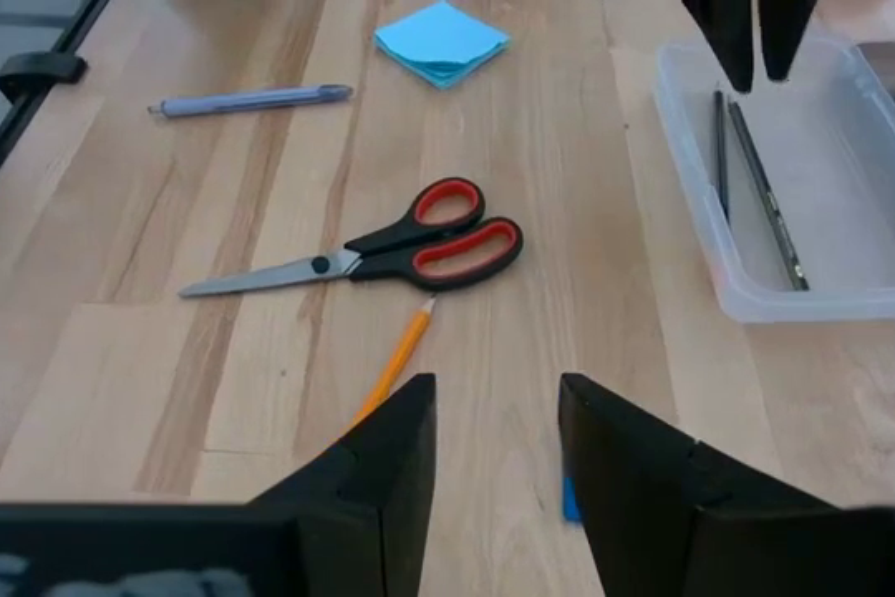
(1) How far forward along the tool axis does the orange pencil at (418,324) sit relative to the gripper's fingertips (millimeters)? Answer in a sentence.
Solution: Ignoring sideways offset, the orange pencil at (418,324) is ahead of the fingertips along the gripper's axis by 172 mm.
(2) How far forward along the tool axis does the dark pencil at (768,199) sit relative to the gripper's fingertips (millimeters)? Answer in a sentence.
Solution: Ignoring sideways offset, the dark pencil at (768,199) is ahead of the fingertips along the gripper's axis by 238 mm.
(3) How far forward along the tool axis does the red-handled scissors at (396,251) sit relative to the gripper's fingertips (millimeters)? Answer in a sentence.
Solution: Ignoring sideways offset, the red-handled scissors at (396,251) is ahead of the fingertips along the gripper's axis by 205 mm.
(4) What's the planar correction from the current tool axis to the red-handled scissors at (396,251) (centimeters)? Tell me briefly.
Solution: It's 3.9 cm to the left and 2.6 cm down.
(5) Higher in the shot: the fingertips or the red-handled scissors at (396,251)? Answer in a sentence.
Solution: The red-handled scissors at (396,251) is higher in the shot.
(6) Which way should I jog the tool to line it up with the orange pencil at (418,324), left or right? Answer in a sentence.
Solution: With respect to the fingers, the orange pencil at (418,324) is located on the left.
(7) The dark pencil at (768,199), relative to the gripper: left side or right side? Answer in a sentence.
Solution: Horizontally, the dark pencil at (768,199) is offset from the gripper to the right.
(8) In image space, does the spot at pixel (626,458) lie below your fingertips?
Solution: Yes.
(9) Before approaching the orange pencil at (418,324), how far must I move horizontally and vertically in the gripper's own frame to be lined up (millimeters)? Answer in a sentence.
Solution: Move the gripper 25 mm to the left and 58 mm down.
